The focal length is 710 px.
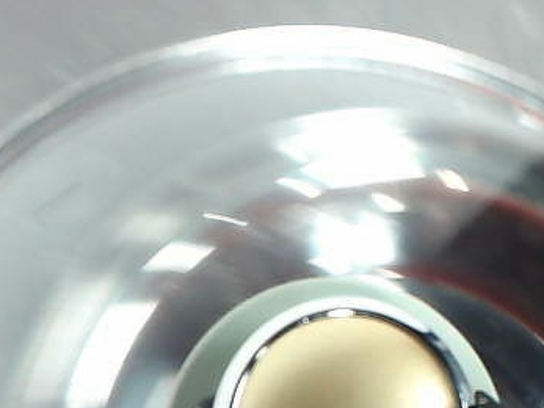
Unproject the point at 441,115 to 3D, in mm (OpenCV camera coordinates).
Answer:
(42, -22, 176)

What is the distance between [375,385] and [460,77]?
0.090 m

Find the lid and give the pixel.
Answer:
[115, 258]

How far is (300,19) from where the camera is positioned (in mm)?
517

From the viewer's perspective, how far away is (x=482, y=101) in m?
0.173

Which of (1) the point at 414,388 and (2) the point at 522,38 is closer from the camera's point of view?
(1) the point at 414,388

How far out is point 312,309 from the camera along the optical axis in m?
0.119

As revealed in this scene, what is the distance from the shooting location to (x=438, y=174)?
17.9 centimetres

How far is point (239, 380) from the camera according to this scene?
115mm

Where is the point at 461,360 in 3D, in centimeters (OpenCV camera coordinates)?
(3.3, 2.7, 11.8)

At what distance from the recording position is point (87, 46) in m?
0.518

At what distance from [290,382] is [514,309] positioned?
0.086m

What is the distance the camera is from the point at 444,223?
17.9 centimetres

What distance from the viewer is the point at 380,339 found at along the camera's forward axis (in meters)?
0.115

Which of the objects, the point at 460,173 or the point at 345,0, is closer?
the point at 460,173

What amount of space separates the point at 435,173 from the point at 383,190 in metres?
0.014

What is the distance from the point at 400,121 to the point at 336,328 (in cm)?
7.9

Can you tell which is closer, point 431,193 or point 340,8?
point 431,193
